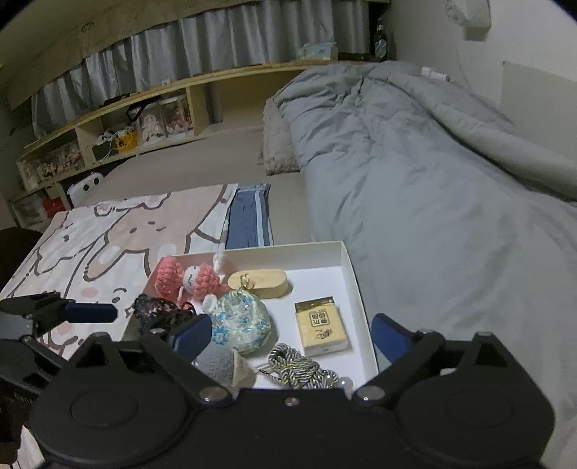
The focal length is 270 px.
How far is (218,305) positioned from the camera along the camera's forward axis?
1.154 ft

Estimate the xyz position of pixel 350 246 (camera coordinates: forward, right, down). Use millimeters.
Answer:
(401, 84, -5)

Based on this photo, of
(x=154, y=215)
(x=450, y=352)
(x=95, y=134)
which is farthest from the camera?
(x=95, y=134)

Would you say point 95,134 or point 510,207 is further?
point 95,134

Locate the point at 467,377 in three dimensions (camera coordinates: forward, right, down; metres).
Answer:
(0.053, 0.045, 0.033)

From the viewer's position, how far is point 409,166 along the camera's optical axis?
0.41 metres

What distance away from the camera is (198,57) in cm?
109.8

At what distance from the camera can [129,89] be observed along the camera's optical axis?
3.829 ft

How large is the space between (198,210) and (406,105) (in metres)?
0.61

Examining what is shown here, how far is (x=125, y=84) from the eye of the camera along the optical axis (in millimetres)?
1149

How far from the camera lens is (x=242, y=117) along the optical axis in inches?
51.08

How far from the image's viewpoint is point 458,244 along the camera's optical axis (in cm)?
25.2

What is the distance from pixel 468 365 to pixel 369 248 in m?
0.30

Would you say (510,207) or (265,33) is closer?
(510,207)

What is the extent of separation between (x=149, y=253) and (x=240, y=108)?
1.08 meters

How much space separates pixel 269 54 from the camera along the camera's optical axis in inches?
43.63

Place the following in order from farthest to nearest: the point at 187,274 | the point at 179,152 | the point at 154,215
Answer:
the point at 179,152, the point at 154,215, the point at 187,274

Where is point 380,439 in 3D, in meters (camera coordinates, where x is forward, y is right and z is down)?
(0.040, 0.017, 0.037)

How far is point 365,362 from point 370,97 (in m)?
0.69

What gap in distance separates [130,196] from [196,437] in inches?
36.41

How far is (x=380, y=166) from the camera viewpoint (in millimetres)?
448

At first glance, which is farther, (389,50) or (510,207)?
(389,50)

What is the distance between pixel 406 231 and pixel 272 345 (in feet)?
0.73
